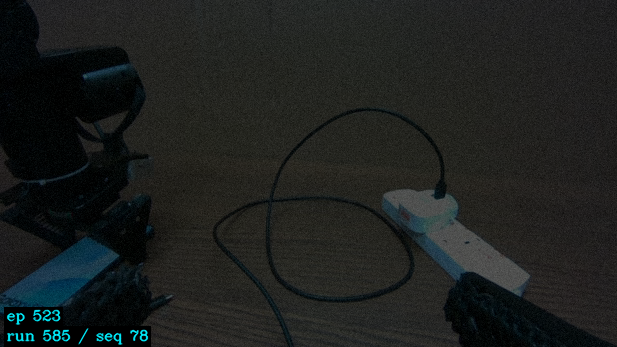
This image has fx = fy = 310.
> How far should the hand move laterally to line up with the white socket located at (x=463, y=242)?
18.1 cm to the right
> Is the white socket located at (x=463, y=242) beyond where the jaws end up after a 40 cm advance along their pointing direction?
no
